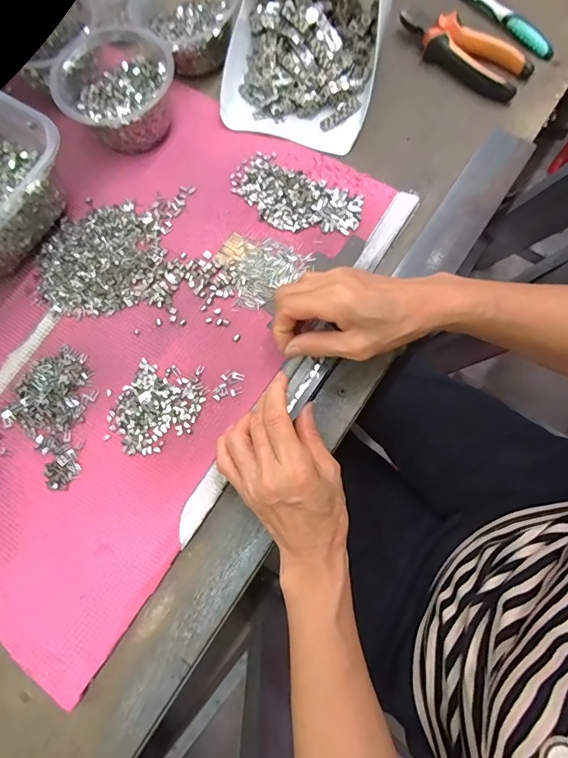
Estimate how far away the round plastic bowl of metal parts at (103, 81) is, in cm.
43.0
